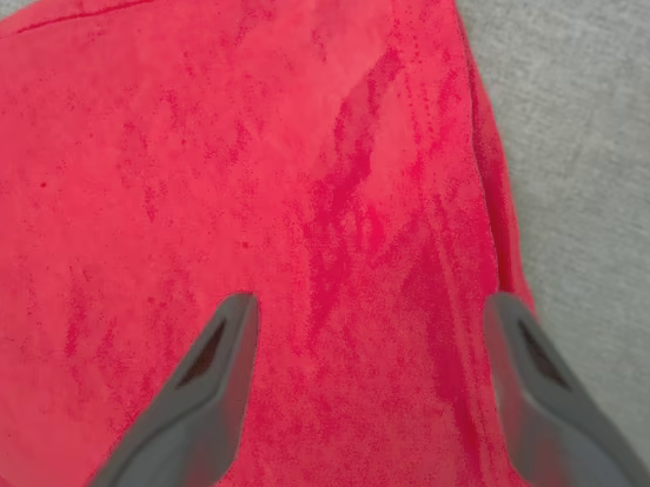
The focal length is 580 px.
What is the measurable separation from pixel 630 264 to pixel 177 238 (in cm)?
13.7

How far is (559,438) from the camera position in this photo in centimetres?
7.4

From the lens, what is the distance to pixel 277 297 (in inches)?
6.90

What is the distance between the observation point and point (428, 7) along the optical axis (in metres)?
0.170

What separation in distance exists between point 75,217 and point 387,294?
100 millimetres

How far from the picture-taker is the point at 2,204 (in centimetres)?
18.9

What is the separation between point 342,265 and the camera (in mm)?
176

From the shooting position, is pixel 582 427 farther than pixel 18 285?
No

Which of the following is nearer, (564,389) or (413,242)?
(564,389)

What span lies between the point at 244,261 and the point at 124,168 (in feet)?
0.153

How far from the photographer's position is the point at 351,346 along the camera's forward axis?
0.175m

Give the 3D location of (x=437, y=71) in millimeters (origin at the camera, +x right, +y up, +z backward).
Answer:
(33, 51, -170)

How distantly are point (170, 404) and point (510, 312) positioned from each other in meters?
0.057

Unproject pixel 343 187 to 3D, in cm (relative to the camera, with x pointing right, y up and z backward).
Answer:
(0.6, 1.7, -17.4)

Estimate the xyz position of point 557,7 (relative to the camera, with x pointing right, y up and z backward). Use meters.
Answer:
(0.068, 0.070, -0.168)

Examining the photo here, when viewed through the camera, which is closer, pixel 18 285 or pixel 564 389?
pixel 564 389

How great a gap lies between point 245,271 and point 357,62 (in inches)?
2.79

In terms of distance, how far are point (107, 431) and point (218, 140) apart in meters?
0.096

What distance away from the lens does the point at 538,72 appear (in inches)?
6.62

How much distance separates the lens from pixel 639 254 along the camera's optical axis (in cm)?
16.4

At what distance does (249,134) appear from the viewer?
6.93 inches
